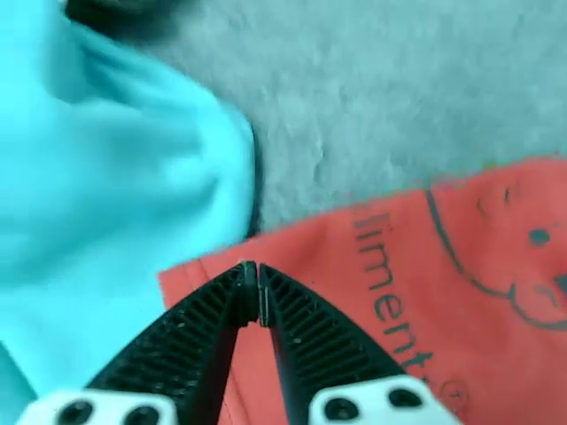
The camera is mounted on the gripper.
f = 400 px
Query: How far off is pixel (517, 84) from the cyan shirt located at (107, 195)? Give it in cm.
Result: It comes to 19.6 centimetres.
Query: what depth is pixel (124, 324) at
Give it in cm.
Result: Roughly 17.4 centimetres.
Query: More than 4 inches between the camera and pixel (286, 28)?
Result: yes
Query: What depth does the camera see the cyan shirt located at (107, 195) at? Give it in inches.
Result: The camera is 6.9 inches from the cyan shirt located at (107, 195).
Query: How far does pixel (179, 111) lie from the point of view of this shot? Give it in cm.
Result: Close to 18.6 centimetres.
